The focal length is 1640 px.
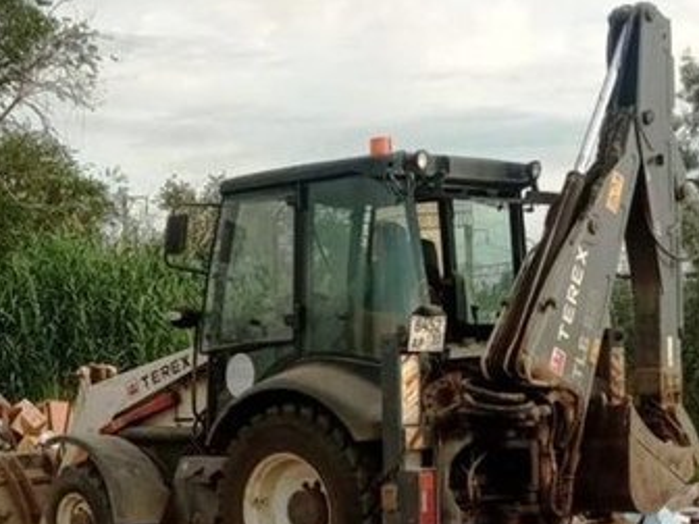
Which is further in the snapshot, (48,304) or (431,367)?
(48,304)

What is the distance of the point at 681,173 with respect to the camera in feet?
32.5

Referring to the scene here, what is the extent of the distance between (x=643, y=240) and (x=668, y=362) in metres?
0.73

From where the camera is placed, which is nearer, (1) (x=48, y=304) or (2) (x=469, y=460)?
(2) (x=469, y=460)

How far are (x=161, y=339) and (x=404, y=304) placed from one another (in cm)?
1096

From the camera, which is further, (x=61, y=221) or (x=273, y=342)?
(x=61, y=221)

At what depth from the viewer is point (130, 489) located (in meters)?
10.6

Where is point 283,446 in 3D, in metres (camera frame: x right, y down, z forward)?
(-0.37, 1.05, 9.31)

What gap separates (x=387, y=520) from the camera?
8724mm

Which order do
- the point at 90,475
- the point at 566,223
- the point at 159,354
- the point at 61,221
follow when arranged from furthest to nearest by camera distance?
the point at 61,221 > the point at 159,354 > the point at 90,475 > the point at 566,223

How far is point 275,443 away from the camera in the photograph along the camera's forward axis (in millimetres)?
9355

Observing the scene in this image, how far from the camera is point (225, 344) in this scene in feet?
33.7

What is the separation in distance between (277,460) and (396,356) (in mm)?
1062

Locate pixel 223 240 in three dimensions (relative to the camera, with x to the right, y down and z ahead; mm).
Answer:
(-796, -138, 10321)

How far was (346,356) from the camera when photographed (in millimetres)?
9433

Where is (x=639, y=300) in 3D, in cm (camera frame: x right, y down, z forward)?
(171, 23, 978)

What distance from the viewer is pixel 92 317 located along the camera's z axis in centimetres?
2020

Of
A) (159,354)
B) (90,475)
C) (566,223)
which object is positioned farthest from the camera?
(159,354)

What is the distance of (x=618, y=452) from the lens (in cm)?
923

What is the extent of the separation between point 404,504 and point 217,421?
5.24 feet

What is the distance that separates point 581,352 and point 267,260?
205 centimetres

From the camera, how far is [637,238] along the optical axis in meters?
9.69

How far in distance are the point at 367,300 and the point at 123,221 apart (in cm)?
1966
